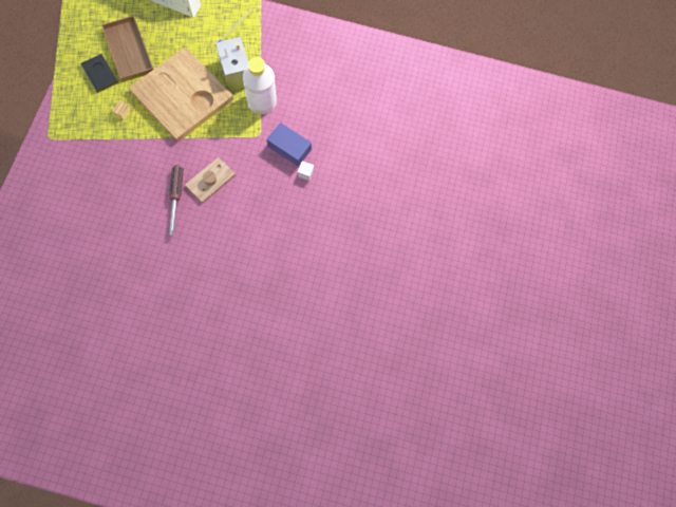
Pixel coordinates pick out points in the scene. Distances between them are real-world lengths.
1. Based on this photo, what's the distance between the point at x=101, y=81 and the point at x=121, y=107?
7.9 centimeters
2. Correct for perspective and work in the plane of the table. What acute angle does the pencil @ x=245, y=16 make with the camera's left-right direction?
52 deg
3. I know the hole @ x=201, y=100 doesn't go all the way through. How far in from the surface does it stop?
1.3 centimeters
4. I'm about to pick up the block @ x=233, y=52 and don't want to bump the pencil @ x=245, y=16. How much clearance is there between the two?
3.3 centimeters
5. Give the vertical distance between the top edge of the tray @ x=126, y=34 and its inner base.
1.3 centimeters
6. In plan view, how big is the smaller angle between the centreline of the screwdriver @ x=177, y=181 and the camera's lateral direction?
89 deg
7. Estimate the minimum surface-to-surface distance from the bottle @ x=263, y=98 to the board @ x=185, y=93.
2.7 centimeters
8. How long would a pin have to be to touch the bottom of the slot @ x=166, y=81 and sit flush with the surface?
0.3 centimeters
